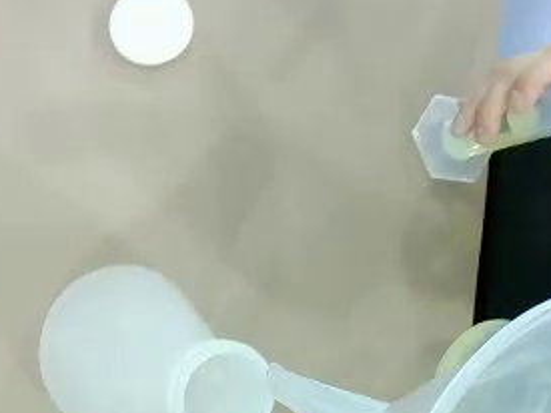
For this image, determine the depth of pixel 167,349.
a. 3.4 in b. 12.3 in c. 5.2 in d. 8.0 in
b
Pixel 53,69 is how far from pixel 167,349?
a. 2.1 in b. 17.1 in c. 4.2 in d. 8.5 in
d
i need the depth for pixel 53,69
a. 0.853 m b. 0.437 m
b
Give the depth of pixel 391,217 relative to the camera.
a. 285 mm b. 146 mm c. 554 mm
c
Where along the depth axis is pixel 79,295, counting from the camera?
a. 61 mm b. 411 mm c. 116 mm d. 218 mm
b
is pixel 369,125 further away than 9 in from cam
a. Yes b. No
a
